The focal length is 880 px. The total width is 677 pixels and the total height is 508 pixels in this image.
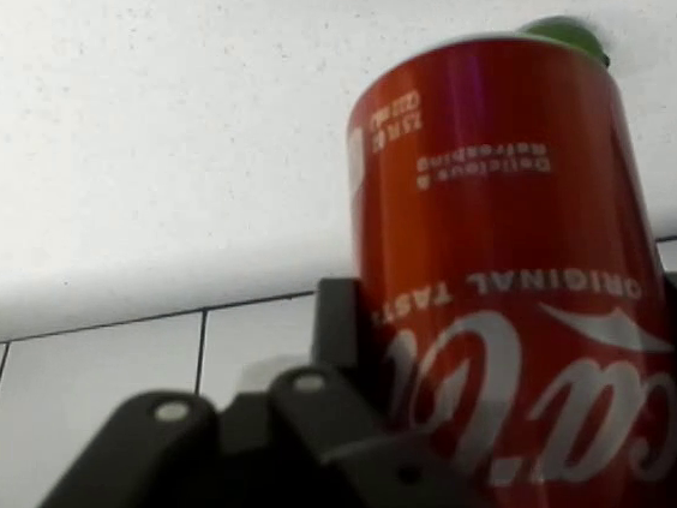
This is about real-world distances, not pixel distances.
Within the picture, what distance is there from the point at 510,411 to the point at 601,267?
30mm

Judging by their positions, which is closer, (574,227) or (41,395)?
(574,227)

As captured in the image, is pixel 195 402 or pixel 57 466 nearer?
pixel 195 402

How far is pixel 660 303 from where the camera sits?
0.150 meters

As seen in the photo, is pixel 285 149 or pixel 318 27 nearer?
pixel 318 27

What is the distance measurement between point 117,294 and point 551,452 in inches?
27.61

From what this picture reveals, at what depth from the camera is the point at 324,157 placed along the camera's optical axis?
25.93 inches

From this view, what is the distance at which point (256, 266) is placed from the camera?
761 millimetres

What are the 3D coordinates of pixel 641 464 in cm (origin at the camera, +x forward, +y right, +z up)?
(12.8, 4.4, -3.1)

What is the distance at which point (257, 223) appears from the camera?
719mm

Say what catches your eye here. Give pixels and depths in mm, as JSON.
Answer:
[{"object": "small red cylindrical can", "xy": [515, 264], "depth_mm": 140}]

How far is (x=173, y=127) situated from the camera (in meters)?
0.636

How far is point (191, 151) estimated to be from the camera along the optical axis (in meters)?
0.653

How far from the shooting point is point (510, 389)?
0.431 feet

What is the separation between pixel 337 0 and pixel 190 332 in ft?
1.144

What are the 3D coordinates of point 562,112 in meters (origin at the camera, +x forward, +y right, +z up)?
(0.157, 0.040, 0.026)

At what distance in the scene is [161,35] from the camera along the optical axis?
22.48 inches

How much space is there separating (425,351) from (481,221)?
0.078 ft
